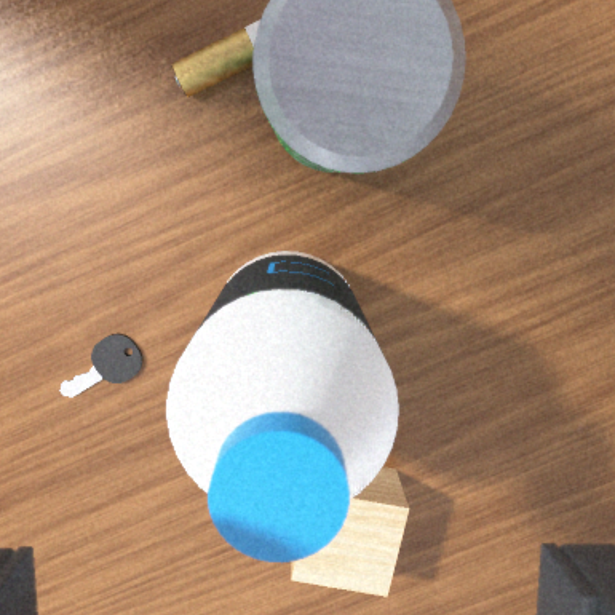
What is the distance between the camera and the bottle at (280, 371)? 18.0cm.
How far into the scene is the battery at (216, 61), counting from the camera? 29.9cm.
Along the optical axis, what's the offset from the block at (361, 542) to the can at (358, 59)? -12.2cm.
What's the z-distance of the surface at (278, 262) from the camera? 28.5cm.
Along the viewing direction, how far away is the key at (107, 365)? 33.2cm.
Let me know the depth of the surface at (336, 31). 18.3cm.
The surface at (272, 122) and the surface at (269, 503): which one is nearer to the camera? The surface at (269, 503).
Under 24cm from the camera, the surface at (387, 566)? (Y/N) N.
